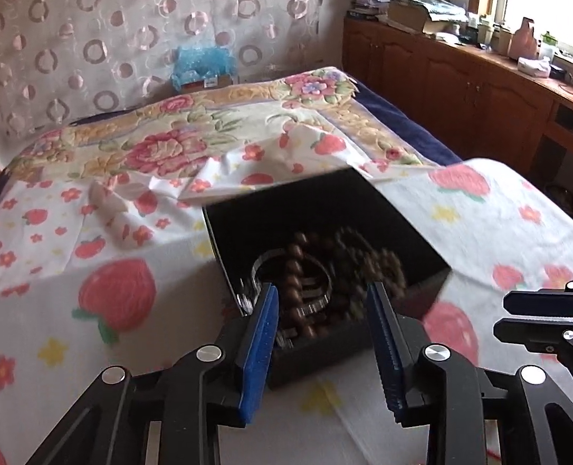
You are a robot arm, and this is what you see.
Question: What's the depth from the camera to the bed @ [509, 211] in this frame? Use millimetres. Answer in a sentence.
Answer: From the viewpoint of this photo, the bed @ [509, 211] is 301 mm away.

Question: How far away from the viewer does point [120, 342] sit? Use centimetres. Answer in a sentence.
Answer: Point [120, 342] is at a depth of 21.3 cm.

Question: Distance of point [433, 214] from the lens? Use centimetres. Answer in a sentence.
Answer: The range from the camera to point [433, 214] is 30.3 cm.

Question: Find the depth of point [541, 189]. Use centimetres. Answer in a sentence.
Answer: The range from the camera to point [541, 189] is 118.6 cm.

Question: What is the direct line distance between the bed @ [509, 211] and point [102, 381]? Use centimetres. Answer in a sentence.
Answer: distance from the bed @ [509, 211] to point [102, 381] is roughly 38.2 cm

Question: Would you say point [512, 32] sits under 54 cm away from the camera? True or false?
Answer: False

